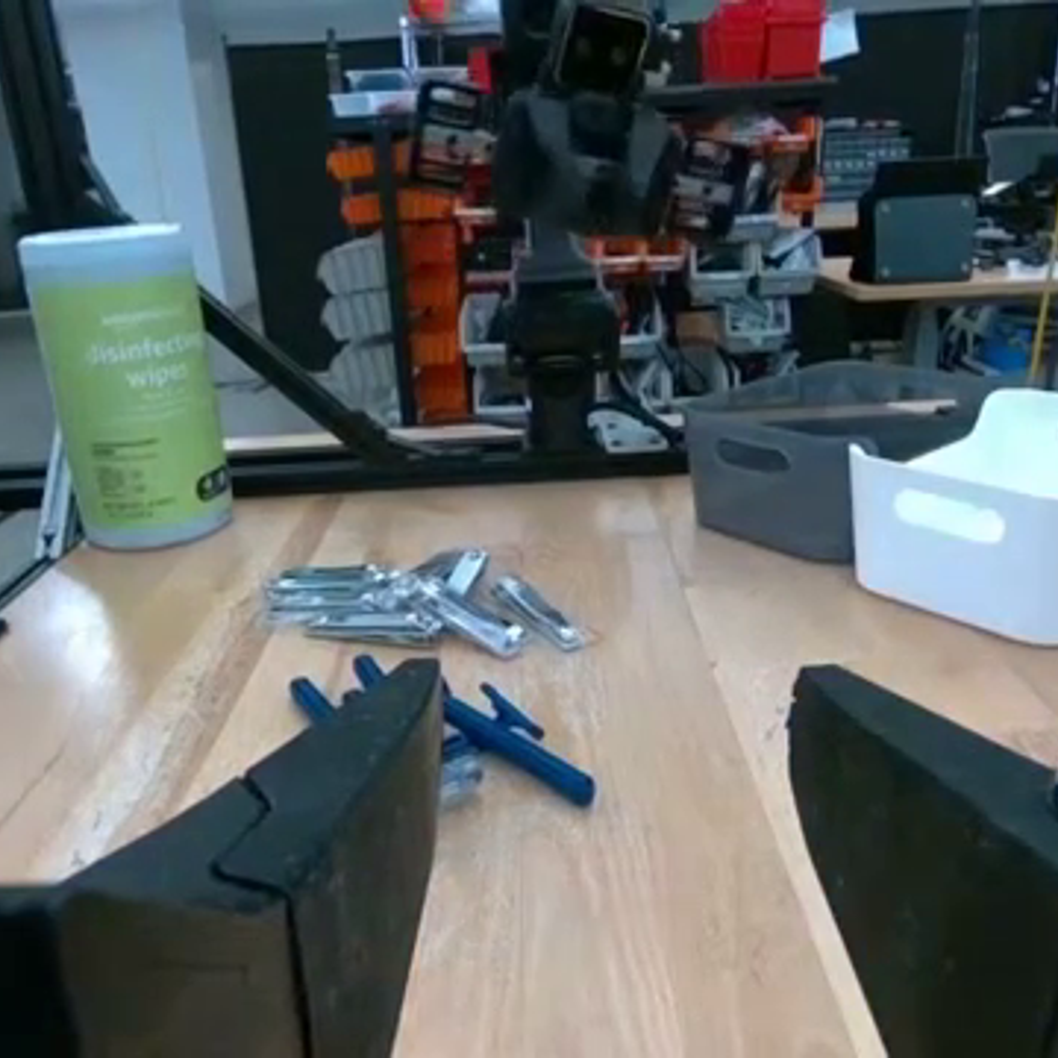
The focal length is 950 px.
I need the width of the white-lidded green cup. Measure in mm. Number only. Answer: 100
Estimate the physical length of the white-lidded green cup from the picture. Measure in mm. Number only. Answer: 208
Depth estimate for the white-lidded green cup, please. Measure in mm. Number only. Answer: 588
